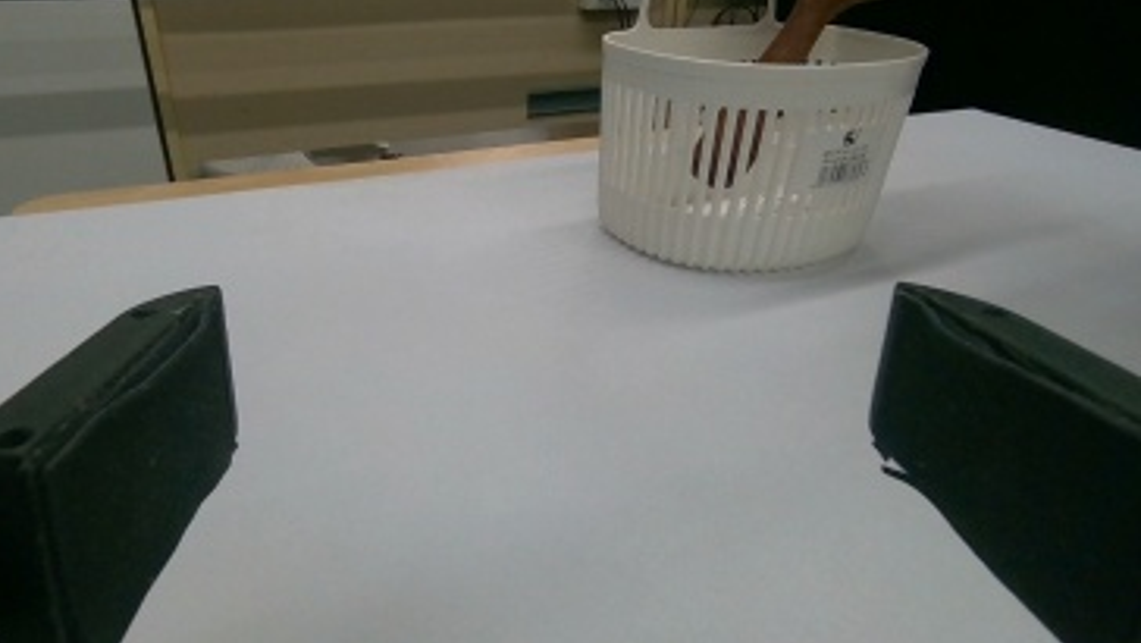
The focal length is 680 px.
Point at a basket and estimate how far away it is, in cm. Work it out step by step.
Location: (747, 145)
Edges: (604, 58), (888, 156)
Apparent span = sqrt((888 - 604)^2 + (156 - 58)^2) = 300 px
Actual span: about 14.3 cm
Distance from the camera = focal length * actual span / apparent span = 680 * 14.3 / 300 = 32.4 cm
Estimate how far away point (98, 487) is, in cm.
6.3
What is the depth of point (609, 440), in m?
0.23
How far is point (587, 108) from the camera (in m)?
1.67
